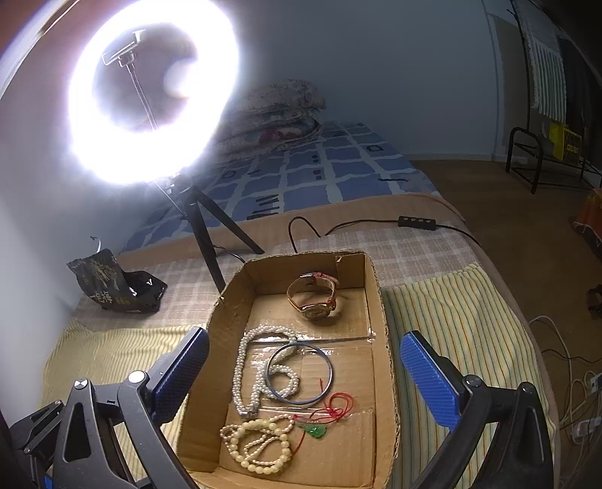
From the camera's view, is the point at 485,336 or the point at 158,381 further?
the point at 485,336

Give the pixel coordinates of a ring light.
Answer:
(151, 90)

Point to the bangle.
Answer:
[301,372]

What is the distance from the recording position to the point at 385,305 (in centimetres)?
27.3

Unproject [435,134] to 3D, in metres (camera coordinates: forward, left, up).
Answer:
(1.271, -0.946, 0.903)

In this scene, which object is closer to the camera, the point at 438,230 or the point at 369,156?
the point at 438,230

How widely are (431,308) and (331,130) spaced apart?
1160 millimetres

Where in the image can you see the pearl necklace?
(238, 371)

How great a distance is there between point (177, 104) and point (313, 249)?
11.81 inches

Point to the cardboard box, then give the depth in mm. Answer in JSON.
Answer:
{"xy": [378, 301], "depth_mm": 216}

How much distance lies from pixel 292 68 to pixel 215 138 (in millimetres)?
700

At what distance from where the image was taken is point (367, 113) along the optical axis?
48.43 inches

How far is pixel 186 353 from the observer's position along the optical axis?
0.085 metres

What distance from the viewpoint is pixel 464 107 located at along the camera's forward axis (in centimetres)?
107.3

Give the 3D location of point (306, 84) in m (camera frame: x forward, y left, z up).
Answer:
(0.782, -0.016, 0.761)

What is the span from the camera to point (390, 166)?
63.0cm

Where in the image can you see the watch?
(315, 298)

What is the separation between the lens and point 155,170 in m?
0.256

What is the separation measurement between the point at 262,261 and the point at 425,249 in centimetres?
24.7

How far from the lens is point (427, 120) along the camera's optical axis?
121.2 cm

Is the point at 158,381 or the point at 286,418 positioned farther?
the point at 286,418

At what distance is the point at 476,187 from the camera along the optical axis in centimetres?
104.1
